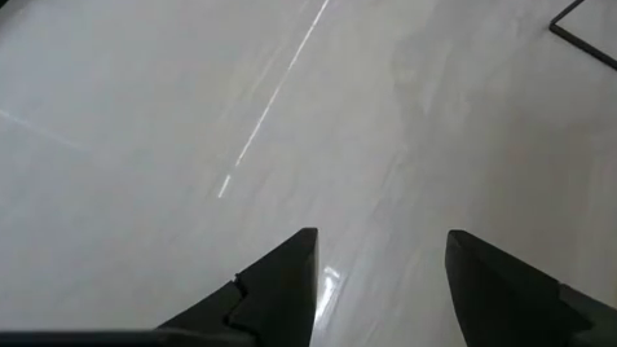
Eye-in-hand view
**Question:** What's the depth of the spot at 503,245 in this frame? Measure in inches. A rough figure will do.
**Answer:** 14 in.

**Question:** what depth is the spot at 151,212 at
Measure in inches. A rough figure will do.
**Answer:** 12 in.

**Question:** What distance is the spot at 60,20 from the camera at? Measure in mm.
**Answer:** 338 mm.

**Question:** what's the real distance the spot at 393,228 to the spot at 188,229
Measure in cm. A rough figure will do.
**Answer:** 16 cm.

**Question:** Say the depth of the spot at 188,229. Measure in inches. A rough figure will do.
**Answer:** 12 in.

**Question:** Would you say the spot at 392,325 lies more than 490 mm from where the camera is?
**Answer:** No.

